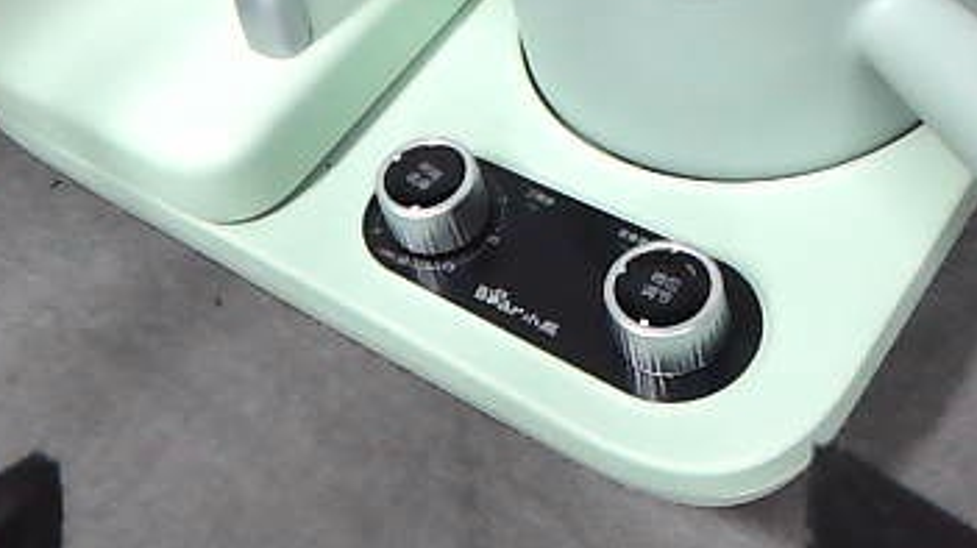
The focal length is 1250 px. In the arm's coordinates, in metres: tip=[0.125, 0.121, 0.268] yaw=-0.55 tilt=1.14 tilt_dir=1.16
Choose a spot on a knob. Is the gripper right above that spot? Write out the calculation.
Knob: pixel (663, 285)
Going straight down, the gripper lands: below the image
Offset right in the image ≈ 0.016 m
Offset up in the image ≈ 0.154 m
Image right, in the arm's axes = (cos(yaw), sin(yaw)) = (cos(-0.55), sin(-0.55)) = (0.853, -0.523)
Image up, in the arm's axes = (-sin(yaw), cos(yaw)) = (0.523, 0.853)
Move = offset right * image right + offset up * image up = 0.016 * (0.853, -0.523) + 0.154 * (0.523, 0.853) = (0.094, 0.123) m
New position = tip + move = (0.125, 0.121) + (0.094, 0.123) = (0.219, 0.244) m
Distance to move = sqrt(0.094^2 + 0.123^2) = 0.155 m
Lined up (within 0.02 m)? 0.155 >= 0.02, so no
